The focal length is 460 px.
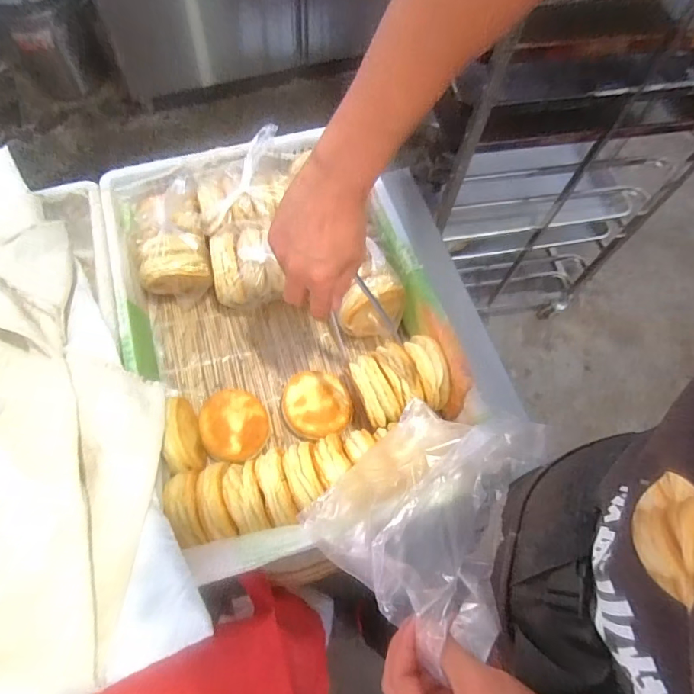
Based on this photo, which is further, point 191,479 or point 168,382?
point 168,382

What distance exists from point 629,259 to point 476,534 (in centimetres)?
175.1

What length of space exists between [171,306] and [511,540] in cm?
57.1

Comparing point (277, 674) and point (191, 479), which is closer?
point (191, 479)

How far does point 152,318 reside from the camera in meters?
0.704

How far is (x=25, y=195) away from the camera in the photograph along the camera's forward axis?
2.056 ft

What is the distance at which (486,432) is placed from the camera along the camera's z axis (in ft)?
1.457

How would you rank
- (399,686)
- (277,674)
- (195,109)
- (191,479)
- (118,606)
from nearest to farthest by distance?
(399,686), (118,606), (191,479), (277,674), (195,109)

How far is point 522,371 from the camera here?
162.9 centimetres

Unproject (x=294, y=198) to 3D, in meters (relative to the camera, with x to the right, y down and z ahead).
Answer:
(-0.050, -0.136, 0.431)

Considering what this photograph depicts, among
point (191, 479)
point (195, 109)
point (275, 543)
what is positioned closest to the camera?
point (275, 543)

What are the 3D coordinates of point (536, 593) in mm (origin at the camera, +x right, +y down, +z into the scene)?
(151, 199, 370)

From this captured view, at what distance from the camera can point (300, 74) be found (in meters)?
2.208

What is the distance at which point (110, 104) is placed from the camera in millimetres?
2056

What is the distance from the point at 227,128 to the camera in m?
2.303

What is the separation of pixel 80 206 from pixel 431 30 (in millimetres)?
588

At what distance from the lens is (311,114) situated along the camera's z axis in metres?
2.435

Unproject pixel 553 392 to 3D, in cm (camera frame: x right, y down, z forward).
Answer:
(70.1, 16.1, 161.3)

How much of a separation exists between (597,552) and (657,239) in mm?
1968

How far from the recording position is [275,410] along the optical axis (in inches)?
26.02

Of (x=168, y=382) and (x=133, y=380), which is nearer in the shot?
(x=133, y=380)

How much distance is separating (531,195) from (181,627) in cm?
122.0

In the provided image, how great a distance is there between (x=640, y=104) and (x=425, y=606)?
108.1 cm
